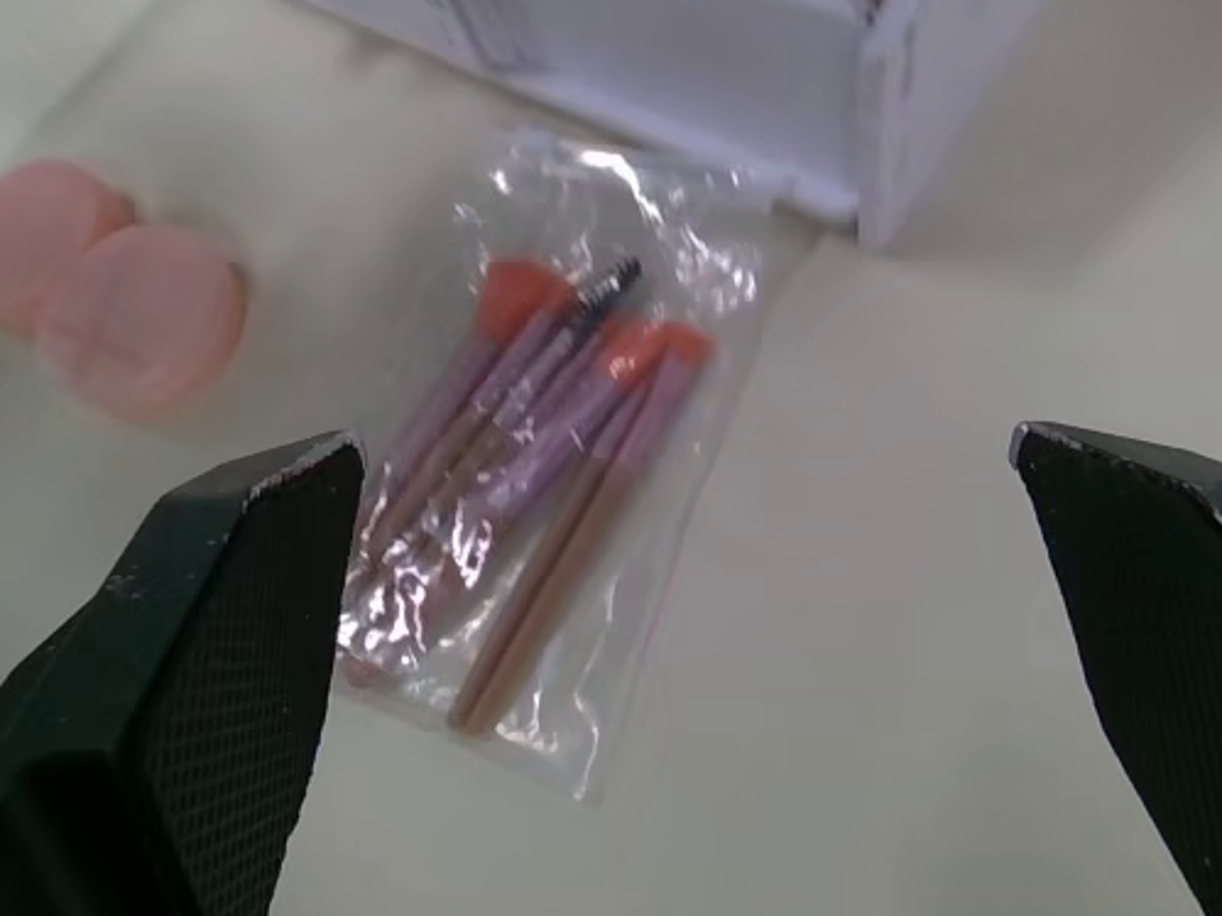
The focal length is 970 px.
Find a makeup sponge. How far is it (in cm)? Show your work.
Location: (145, 317)
Edge pixels: (91, 402), (201, 237)
Size in the image = sqrt((201 - 91)^2 + (402 - 237)^2) = 198 px
Real size: about 5.4 cm
Depth = focal length * real size / size in the image = 970 * 5.4 / 198 = 26.5 cm
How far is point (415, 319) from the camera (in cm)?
25.1
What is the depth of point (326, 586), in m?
0.089
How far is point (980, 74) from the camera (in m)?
0.227
